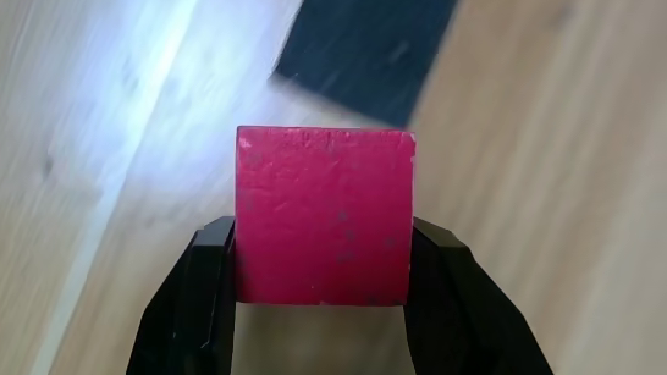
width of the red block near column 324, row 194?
4.0 cm.
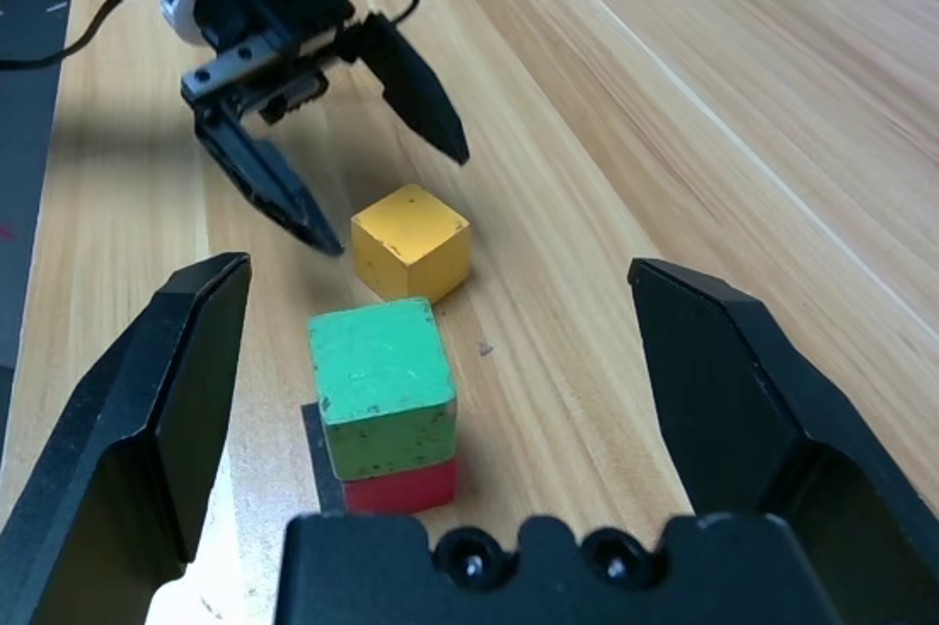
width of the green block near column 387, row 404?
4.0 cm.
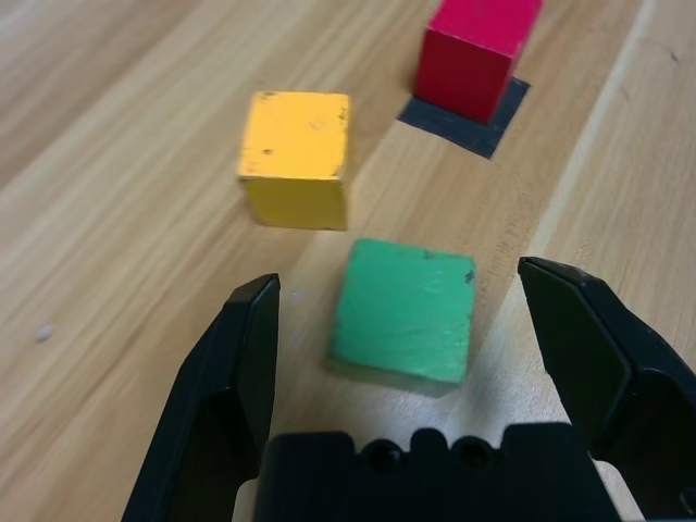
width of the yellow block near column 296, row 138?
3.7 cm.
